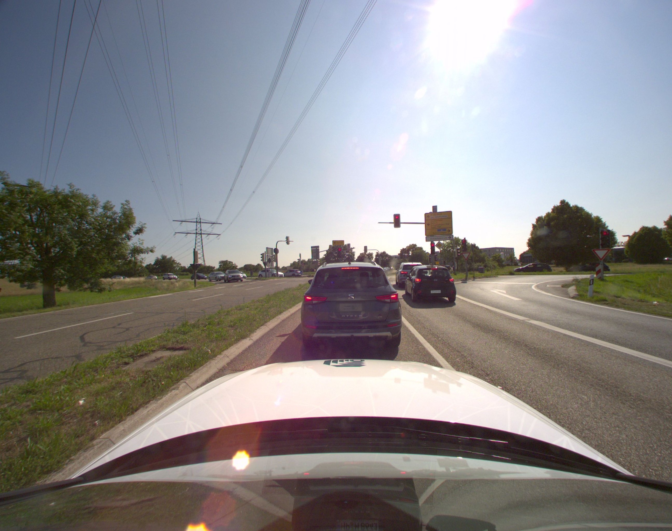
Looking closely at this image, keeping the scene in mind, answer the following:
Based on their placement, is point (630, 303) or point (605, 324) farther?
point (630, 303)

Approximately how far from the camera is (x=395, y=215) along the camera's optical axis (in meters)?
25.0

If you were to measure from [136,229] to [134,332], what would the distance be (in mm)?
10414

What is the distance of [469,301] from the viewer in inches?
388

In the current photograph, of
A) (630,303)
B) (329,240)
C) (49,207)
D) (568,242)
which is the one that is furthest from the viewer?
(568,242)

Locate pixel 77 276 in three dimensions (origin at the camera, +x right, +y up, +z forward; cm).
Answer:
(-1450, -68, 1387)

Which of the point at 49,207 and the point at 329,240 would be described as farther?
the point at 329,240

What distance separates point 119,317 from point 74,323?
0.97 meters

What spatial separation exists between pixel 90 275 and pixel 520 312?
21.1 m

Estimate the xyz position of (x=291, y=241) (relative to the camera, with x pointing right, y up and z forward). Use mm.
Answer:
(-8019, 3684, 41030)

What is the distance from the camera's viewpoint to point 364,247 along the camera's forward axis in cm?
5150

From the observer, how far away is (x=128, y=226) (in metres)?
13.4

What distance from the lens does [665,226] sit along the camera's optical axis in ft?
110

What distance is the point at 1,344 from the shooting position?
5.21m

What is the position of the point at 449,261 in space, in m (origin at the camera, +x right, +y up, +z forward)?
(28.25, 0.61, 65.30)

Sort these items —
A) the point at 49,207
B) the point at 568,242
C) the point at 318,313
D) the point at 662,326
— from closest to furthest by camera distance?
the point at 318,313
the point at 662,326
the point at 49,207
the point at 568,242

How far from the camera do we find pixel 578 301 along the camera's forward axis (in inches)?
380

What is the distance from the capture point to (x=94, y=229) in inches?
559

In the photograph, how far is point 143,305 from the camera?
34.5ft

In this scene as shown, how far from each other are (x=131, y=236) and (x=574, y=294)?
21816 mm

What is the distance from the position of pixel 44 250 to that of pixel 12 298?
94.3 ft

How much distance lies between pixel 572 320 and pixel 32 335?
13.3 metres
